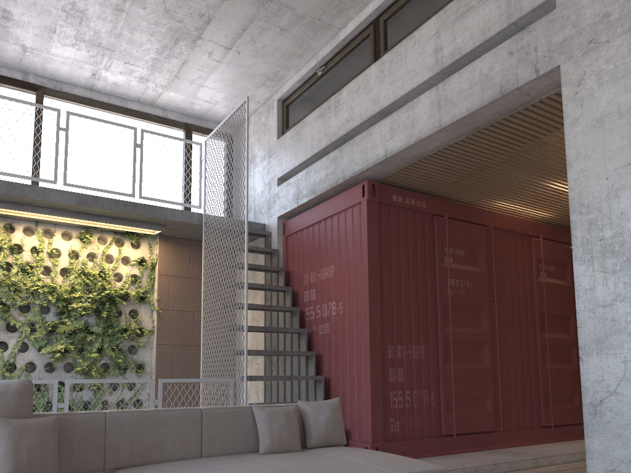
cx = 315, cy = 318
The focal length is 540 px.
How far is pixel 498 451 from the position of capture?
6.57 metres

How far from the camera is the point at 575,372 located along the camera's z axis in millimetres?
7776

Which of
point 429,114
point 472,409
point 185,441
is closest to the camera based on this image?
point 185,441

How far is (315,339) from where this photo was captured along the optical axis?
679 cm

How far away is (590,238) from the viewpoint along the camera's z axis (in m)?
3.68

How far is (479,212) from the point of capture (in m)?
7.02

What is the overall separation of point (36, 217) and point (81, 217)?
0.60 m

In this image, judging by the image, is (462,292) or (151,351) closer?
(462,292)

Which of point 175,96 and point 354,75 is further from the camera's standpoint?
point 175,96

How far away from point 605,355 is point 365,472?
70.7 inches

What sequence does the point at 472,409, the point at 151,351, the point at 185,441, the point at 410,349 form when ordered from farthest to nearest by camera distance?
the point at 151,351, the point at 472,409, the point at 410,349, the point at 185,441

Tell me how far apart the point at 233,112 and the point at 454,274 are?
3323mm

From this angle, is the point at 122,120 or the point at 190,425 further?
the point at 122,120

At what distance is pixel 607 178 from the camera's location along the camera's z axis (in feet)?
11.8

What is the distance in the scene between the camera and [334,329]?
21.1 ft

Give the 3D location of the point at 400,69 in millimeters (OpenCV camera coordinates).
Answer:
(859, -2523, 5480)

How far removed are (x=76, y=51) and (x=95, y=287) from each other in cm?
301

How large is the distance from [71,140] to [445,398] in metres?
6.09

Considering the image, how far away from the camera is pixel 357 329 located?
6042 mm

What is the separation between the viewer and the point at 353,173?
607 cm

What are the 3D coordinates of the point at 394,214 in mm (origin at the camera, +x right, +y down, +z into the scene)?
(915, -1193, 6243)

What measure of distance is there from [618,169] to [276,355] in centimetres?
392

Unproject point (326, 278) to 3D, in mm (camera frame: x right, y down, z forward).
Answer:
(133, -490, 6649)
